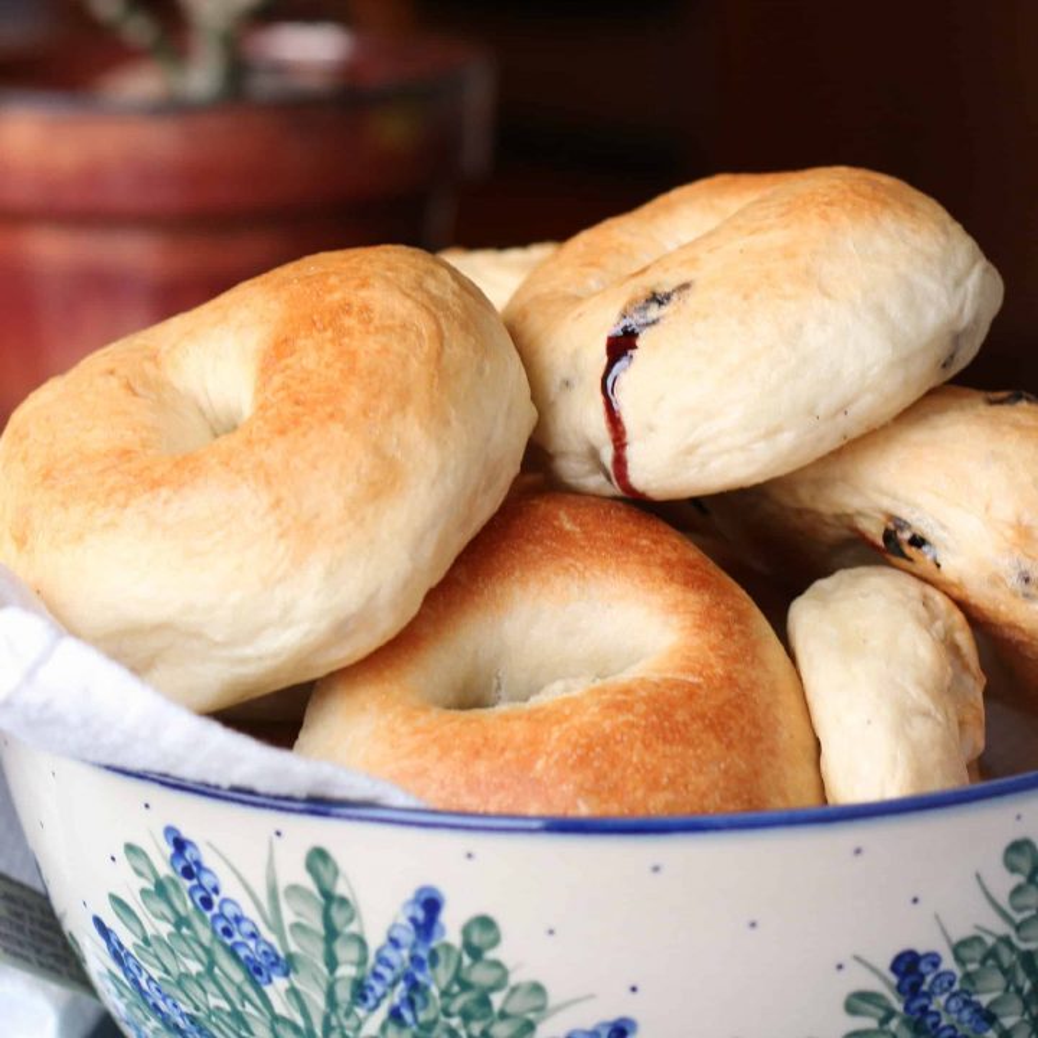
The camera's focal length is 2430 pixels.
The image puts the bagel located at (577, 679) at a depth of 499 mm.
Of the two objects, the bagel located at (577, 679) and the purple blueberry juice stain located at (619, 365), the larger is the bagel.
At its longest, the bagel hole located at (545, 652) measures roughly 51 mm.
